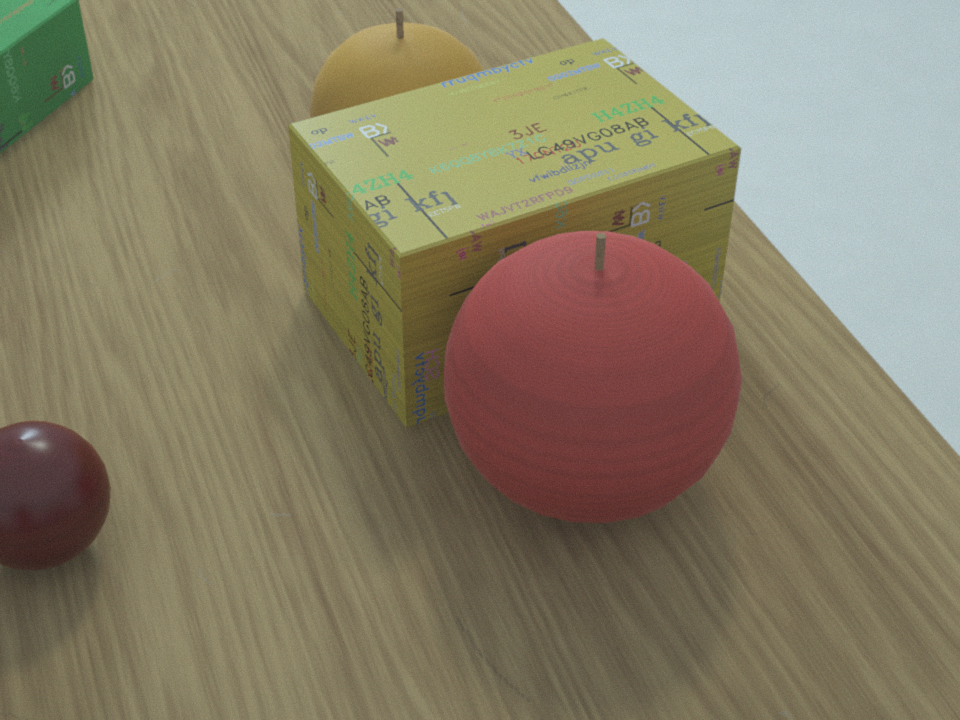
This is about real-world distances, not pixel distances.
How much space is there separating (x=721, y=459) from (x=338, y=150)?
0.478ft

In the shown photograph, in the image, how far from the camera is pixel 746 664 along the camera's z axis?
374 millimetres

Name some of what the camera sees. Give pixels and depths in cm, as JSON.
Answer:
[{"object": "box", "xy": [492, 193], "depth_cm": 41.9}]

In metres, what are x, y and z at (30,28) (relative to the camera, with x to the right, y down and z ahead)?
(-0.169, -0.125, 0.551)

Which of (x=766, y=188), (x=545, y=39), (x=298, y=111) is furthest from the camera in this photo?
(x=766, y=188)

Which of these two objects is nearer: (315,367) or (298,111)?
(315,367)

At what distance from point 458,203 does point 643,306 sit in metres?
0.07

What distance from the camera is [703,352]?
372 mm

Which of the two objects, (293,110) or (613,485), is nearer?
(613,485)

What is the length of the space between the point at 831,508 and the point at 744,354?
0.07 m

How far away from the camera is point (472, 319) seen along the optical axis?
1.257 ft

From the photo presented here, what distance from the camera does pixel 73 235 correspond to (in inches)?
20.22

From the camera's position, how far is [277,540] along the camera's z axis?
0.41m

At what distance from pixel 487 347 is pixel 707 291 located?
0.06 m

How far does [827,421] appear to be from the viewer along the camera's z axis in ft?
1.45

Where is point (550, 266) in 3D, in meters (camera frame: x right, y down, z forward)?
(0.018, -0.024, 0.380)

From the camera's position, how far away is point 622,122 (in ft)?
1.47

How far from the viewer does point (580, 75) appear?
470mm
